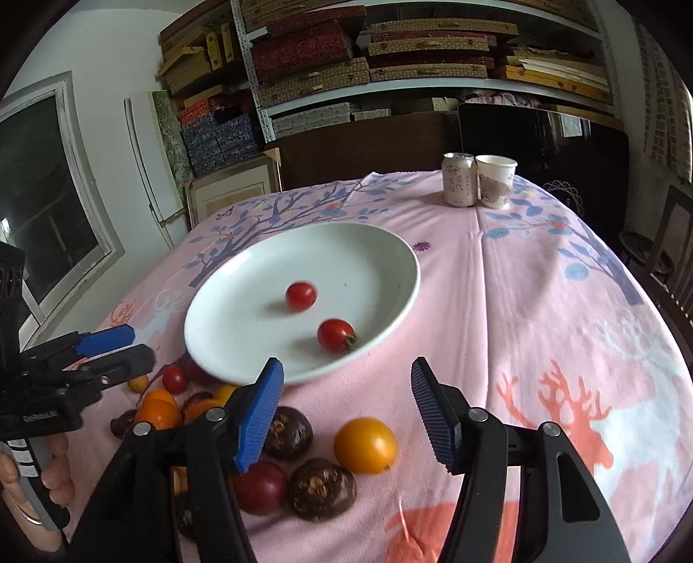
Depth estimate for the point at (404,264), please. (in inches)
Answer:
~10.7 in
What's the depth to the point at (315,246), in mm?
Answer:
~360 mm
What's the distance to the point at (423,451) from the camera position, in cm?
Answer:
~14.7 cm
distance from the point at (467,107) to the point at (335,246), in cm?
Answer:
~98.4 cm
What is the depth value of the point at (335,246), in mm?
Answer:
~352 mm
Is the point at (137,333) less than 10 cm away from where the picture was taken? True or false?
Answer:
false
